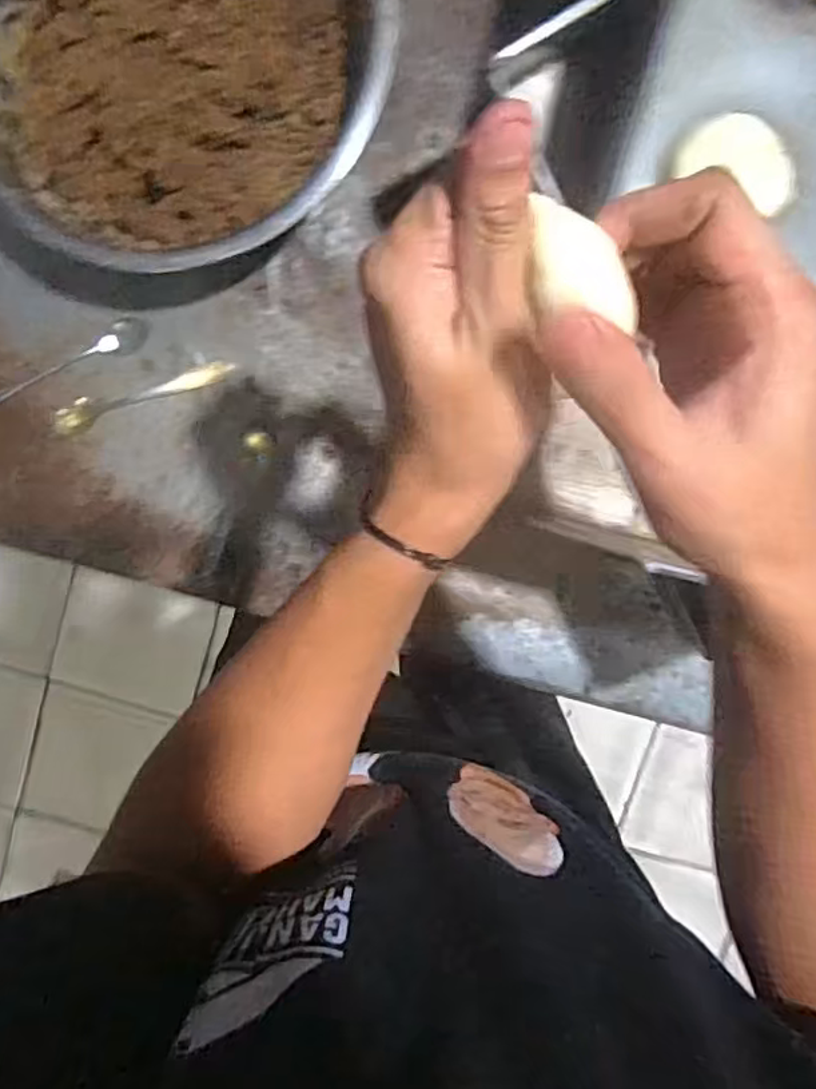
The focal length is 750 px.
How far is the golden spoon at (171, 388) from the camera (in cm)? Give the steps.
Opposite edges: (53, 426), (235, 364)
Real size across the line of sight ≈ 17.9 cm
Apparent size = √((235 - 53)² + (426 - 364)²) = 192 px
Depth = focal length · real size / apparent size = 750 · 17.9 / 192 = 69.9 cm
